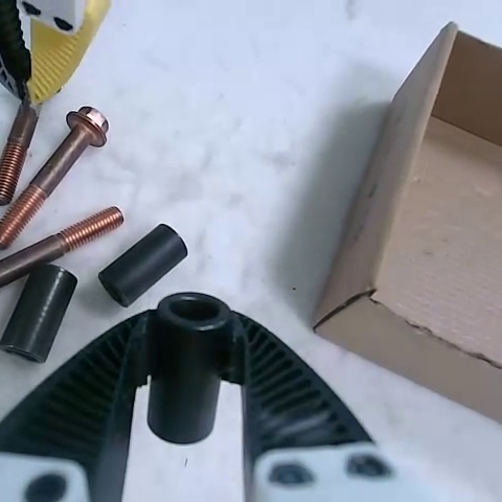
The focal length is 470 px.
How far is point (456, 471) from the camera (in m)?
0.19
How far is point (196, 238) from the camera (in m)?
0.21
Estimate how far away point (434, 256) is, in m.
0.23
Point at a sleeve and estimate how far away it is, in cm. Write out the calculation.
Pixel: (188, 382)
Endpoints: (194, 443), (197, 293)
Size in the image = √((197 - 194)² + (443 - 293)²) = 150 px
Real size ≈ 4.2 cm
Distance = focal length · real size / size in the image = 470 · 4.2 / 150 = 13.2 cm
